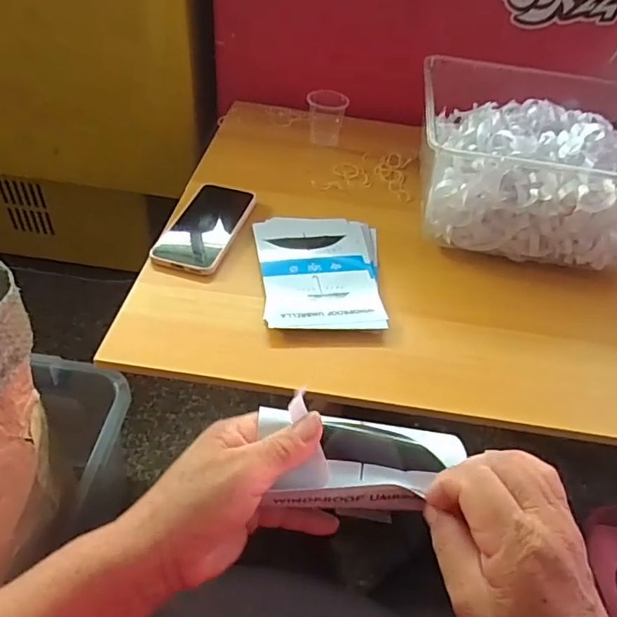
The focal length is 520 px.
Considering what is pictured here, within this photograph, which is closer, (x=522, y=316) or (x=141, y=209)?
(x=522, y=316)

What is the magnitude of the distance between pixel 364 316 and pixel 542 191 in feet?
0.772

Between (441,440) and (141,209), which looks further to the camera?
(141,209)

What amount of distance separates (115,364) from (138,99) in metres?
0.731

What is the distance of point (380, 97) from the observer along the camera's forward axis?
1095mm

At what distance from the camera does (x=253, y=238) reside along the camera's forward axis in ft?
2.037

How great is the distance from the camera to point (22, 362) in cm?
39.9

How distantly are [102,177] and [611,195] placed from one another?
973 millimetres

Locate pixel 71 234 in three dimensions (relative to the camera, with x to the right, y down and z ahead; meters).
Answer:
(-0.607, -0.189, 1.324)

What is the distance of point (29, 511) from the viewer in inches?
18.70

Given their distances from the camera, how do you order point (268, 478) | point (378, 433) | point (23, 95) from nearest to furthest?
point (268, 478) < point (378, 433) < point (23, 95)

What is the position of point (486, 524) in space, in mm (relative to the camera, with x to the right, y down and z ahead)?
(81, 99, 236)

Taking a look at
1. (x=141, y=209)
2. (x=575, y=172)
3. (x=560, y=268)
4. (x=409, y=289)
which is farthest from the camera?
(x=141, y=209)

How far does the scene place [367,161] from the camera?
0.793 m

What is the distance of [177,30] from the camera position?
979mm

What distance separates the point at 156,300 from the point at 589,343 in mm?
519

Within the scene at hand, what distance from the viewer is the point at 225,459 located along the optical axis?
10.15 inches

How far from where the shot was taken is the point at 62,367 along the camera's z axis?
835mm

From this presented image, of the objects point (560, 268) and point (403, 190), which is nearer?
point (560, 268)

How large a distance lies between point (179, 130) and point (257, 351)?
745 millimetres

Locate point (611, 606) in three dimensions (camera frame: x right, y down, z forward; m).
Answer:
(0.501, 0.492, 0.857)

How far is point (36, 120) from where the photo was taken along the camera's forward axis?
41.89 inches

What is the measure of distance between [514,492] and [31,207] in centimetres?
134.5
